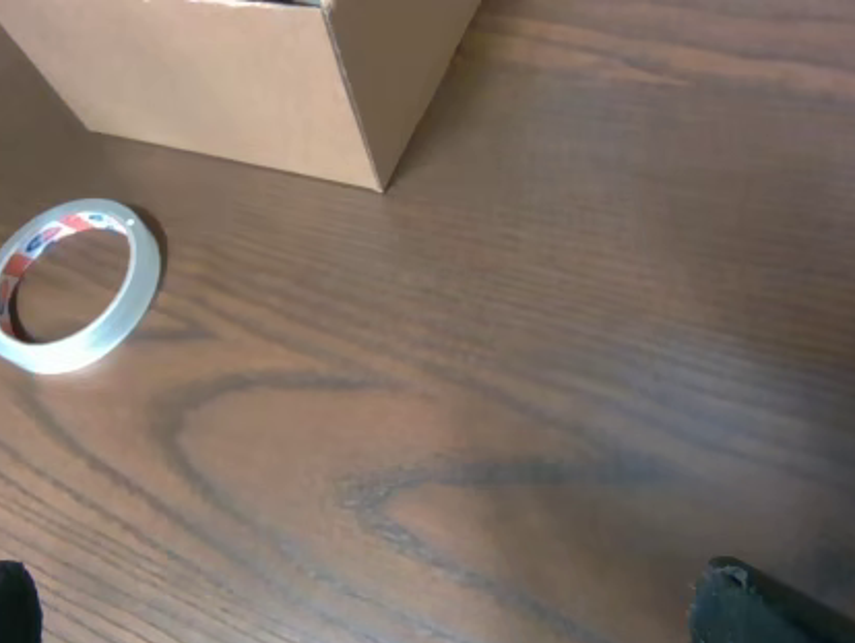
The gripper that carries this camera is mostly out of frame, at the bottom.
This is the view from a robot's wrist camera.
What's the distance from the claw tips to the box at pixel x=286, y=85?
9.4 in.
